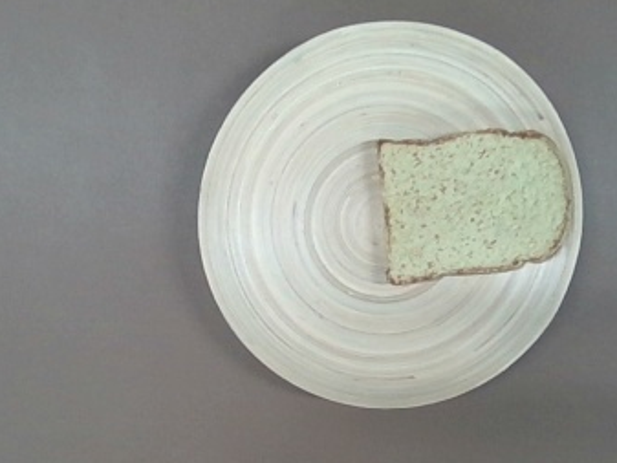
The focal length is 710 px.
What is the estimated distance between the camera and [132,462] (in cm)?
60.5

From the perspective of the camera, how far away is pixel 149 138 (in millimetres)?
601

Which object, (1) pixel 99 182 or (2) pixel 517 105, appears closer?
(2) pixel 517 105

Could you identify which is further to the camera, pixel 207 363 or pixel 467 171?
pixel 207 363

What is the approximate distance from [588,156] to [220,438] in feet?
1.295

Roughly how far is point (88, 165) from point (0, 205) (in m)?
0.083

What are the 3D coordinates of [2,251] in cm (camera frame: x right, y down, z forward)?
(-26.1, 1.7, 59.8)

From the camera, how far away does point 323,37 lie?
56.0 cm

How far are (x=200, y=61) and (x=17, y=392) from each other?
1.065 feet

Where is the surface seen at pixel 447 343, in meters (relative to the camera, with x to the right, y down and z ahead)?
(0.115, 0.093, 0.584)

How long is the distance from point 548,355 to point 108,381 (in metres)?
0.382

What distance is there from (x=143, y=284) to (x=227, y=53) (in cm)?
20.5

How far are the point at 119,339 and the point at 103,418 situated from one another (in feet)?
0.236

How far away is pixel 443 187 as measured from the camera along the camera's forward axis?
0.568 m

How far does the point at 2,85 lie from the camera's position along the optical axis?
595mm

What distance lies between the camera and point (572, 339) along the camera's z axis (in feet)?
2.002

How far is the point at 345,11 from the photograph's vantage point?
0.603 meters

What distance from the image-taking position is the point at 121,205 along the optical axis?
602 mm

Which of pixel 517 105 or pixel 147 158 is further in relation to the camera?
pixel 147 158

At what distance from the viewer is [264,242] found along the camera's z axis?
23.00 inches

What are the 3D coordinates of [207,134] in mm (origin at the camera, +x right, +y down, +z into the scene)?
(-85, -80, 604)
